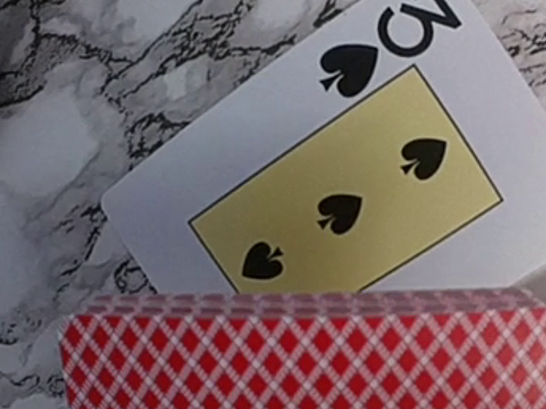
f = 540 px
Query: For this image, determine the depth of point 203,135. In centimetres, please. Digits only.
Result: 10.8
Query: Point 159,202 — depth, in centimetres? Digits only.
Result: 11.2
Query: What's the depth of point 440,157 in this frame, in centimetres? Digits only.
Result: 9.8
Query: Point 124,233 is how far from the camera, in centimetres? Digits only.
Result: 11.6
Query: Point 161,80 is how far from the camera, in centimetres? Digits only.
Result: 10.8
